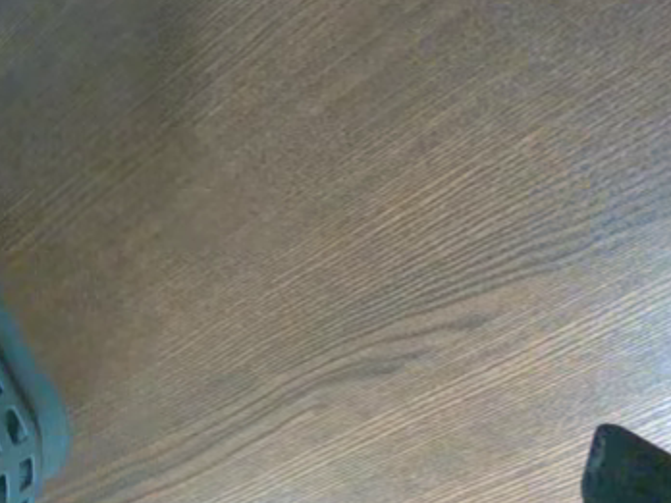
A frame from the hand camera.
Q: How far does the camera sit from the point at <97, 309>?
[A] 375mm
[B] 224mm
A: [A]
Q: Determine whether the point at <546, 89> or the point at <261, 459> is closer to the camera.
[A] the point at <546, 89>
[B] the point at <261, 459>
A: [A]
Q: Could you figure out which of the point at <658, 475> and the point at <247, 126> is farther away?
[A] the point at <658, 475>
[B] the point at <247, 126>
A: [B]
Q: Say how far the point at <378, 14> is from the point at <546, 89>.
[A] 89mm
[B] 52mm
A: [A]
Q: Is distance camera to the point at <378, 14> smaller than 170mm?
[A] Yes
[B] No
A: [B]
